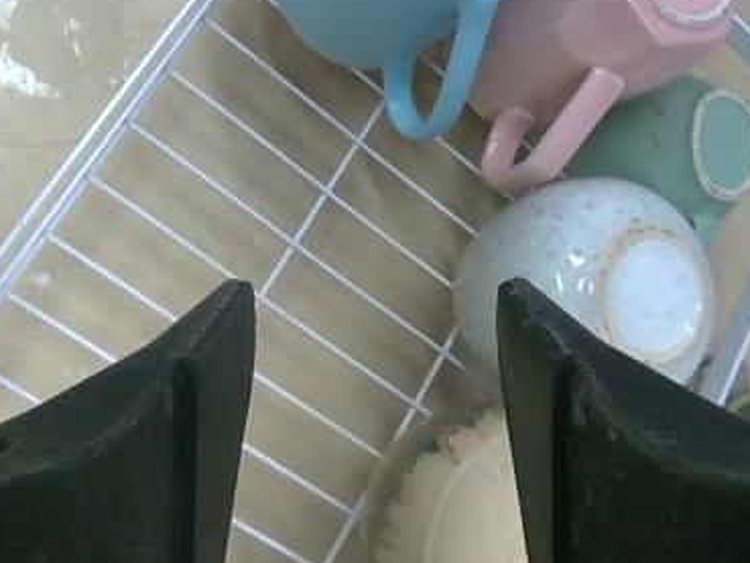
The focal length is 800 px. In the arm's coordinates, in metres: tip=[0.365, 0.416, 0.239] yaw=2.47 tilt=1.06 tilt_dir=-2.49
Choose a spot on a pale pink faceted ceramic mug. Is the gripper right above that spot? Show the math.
Pale pink faceted ceramic mug: at (618, 3)
Spot straight below the gripper: (180, 299)
Offset right in the picture ≈ 0.122 m
Offset up in the picture ≈ 0.101 m
Picture right, in the arm's axes = (cos(yaw), sin(yaw)) = (cos(2.47), sin(2.47)) = (-0.783, 0.622)
Picture up, in the arm's axes = (-sin(yaw), cos(yaw)) = (-0.622, -0.783)
Move = offset right × picture right + offset up × picture up = 0.122 × (-0.783, 0.622) + 0.101 × (-0.622, -0.783) = (-0.158, -0.003) m
Target = tip + move = (0.365, 0.416) + (-0.158, -0.003) = (0.207, 0.413) m
Length of the move = √((-0.158)² + (-0.003)²) = 0.158 m
Lined up (within 0.02 m)? 0.158 ≥ 0.02, so no
